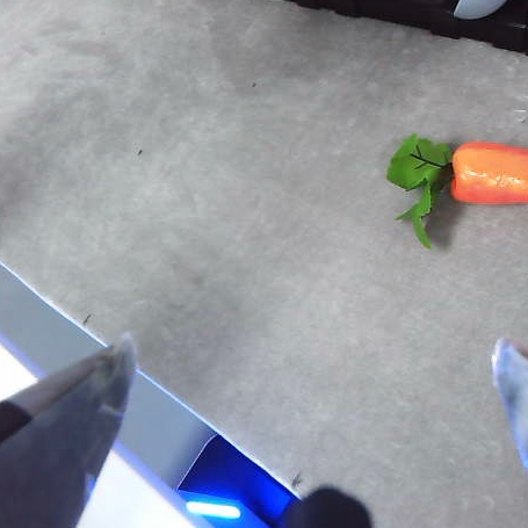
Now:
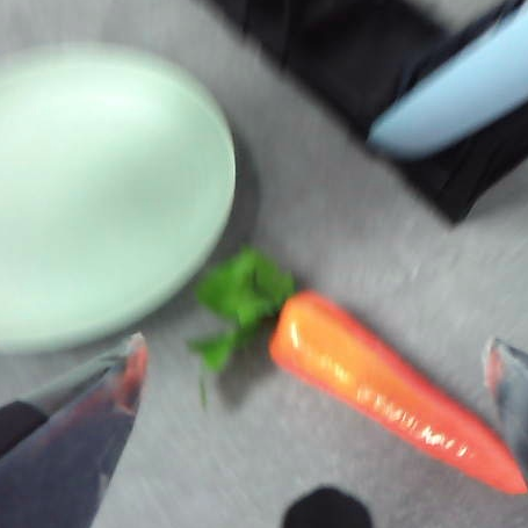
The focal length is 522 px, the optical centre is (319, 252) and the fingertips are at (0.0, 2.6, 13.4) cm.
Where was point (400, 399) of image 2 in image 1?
out of view
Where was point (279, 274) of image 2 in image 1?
[435, 145]
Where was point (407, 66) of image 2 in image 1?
out of view
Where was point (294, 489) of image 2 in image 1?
[516, 275]
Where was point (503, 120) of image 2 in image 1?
out of view
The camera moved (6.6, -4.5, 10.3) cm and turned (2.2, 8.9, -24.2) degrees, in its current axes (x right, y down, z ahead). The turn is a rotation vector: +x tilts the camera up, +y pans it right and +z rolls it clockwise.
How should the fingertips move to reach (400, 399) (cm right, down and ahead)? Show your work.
Same point in image 1: out of view, so can't triangulate
Depth ≈ 24.1 cm
Right of the camera = (x - centre x) × depth / focal length = (400 - 319) × 24.1 / 522 = 3.7 cm
Down from the camera = (y - centre y) × depth / focal length = (399 - 252) × 24.1 / 522 = 6.8 cm
From the fingertips = (right, down, depth) - fingertips = (3.7, 6.8, 24.1) - (0.0, 2.6, 13.4) = (3.7, 4.2, 10.7) cm
Would the fingertips close on that exact spot? no
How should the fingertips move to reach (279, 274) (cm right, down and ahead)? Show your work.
Same point in image 1: (435, 145)
Lens distortion: small
Corrected for the turn = (435, 145) rotated by (-2.2, -8.9, 24.2) degrees = (382, 206)
Parallax in x = 382 - 279 = 103 px
Pixels from centre = 382 - 319 = 63 px
Depth = (focal length × move right - pixels from centre × move ahead) / parallax = (522 × 6.6 - 63 × 10.3) / 103 = (3445.2 - 648.9) / 103 = 2796.3 / 103 = 27.1 cm
Right of the camera = (x - centre x) × depth / focal length = (279 - 319) × 27.1 / 522 = -2.1 cm
Down from the camera = (y - centre y) × depth / focal length = (274 - 252) × 27.1 / 522 = 1.1 cm
From the fingertips = (right, down, depth) - fingertips = (-2.1, 1.1, 27.1) - (0.0, 2.6, 13.4) = (-2.1, -1.5, 13.7) cm
Would the fingertips close on that exact spot? no
